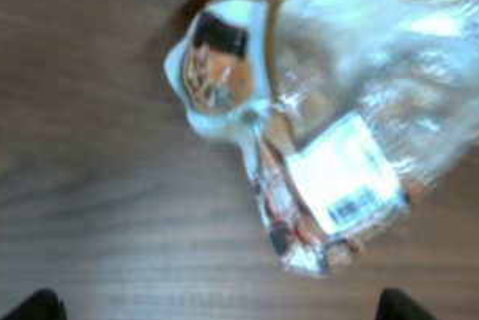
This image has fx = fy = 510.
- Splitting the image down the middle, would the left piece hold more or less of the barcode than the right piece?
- less
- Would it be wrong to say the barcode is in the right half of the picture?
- no
